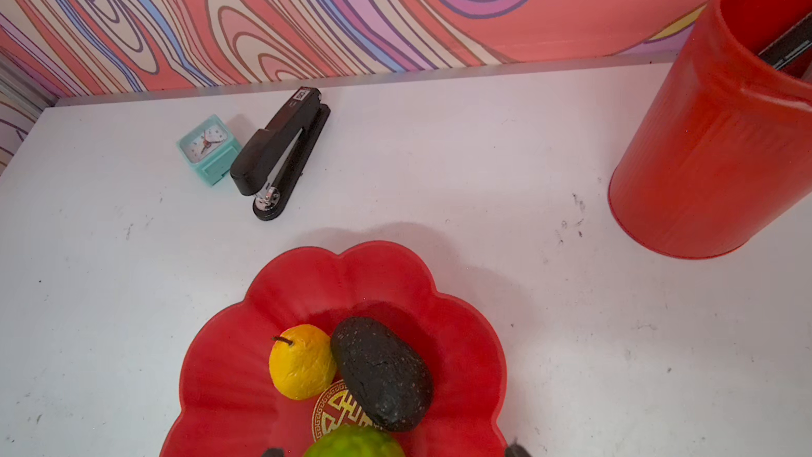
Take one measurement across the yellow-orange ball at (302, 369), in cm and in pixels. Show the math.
Actual size ≈ 5.3 cm
Edge pixels: (293, 327), (309, 398)
Size in pixels = sqrt((309 - 293)^2 + (398 - 327)^2) = 73 px
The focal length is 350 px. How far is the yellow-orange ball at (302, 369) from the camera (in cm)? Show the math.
Distance from the camera = focal length * actual size / size in pixels = 350 * 5.3 / 73 = 25.4 cm
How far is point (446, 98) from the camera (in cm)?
39.2
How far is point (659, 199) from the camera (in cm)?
24.1
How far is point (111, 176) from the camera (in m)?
0.474
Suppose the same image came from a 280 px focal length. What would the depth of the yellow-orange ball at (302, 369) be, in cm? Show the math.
Distance from the camera = focal length * actual size / size in pixels = 280 * 5.3 / 73 = 20.3 cm
